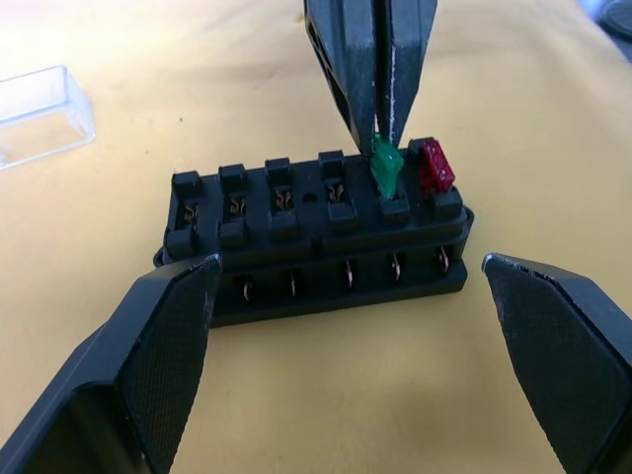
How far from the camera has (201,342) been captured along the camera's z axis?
8.7cm

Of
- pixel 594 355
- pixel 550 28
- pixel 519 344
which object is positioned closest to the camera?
pixel 594 355

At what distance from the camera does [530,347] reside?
8.0 cm

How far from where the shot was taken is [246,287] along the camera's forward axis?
117 millimetres

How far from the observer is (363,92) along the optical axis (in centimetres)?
10.2

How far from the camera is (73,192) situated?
0.17 m

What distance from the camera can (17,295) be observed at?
136 millimetres

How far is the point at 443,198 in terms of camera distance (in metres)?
0.11

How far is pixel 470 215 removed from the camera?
135 mm

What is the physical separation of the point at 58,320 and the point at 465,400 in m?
0.13

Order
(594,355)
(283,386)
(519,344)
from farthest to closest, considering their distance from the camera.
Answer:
(283,386) > (519,344) > (594,355)

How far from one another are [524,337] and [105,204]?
0.16 metres

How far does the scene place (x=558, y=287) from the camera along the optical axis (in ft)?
0.23

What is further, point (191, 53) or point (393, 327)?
point (191, 53)

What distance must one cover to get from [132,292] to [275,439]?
5.9cm

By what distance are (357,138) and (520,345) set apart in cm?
6.8

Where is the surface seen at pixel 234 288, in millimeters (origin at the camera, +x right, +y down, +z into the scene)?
(-23, 17, 119)

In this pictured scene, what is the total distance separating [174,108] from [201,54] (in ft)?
0.17

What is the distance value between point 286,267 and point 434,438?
6.0cm

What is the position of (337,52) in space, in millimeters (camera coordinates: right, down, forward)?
(7, -47, 99)

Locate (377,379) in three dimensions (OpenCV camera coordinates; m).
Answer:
(0.019, 0.042, 0.110)

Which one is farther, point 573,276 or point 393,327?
point 393,327

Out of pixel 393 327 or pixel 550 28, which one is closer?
pixel 393 327
